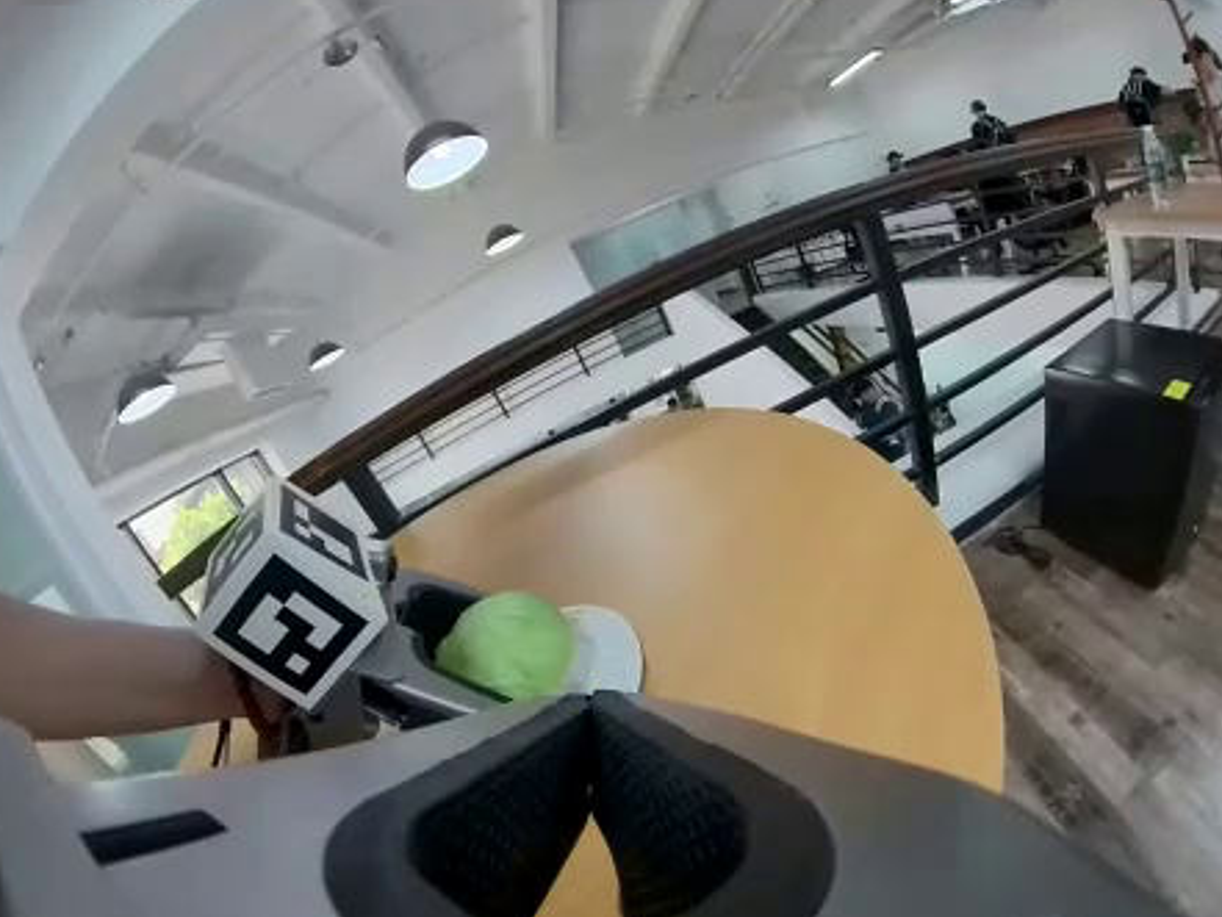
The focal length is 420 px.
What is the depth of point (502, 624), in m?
0.244
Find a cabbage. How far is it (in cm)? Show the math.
Position in the image: (511, 644)
Edges: (458, 621), (568, 668)
Size in pixels = √((568 - 458)² + (668 - 621)²) = 120 px
True size ≈ 7.4 cm
Distance from the camera = focal length × true size / size in pixels = 420 × 7.4 / 120 = 25.9 cm
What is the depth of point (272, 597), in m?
0.151
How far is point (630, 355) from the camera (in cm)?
626.8
